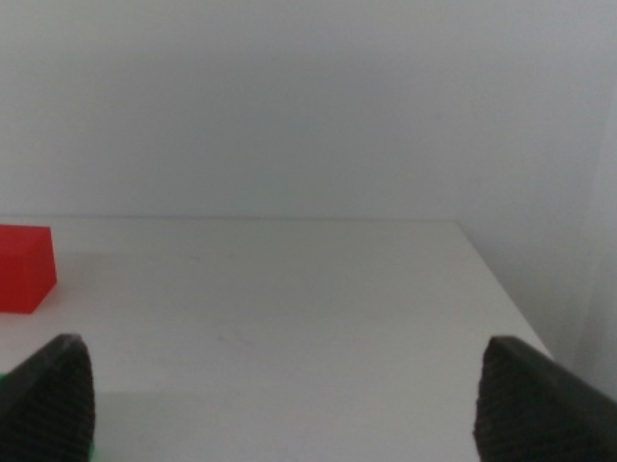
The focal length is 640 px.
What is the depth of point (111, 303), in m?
0.515
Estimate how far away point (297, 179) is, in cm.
66.4
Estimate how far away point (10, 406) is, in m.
0.086
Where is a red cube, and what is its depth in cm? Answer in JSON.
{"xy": [6, 268], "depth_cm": 49.0}
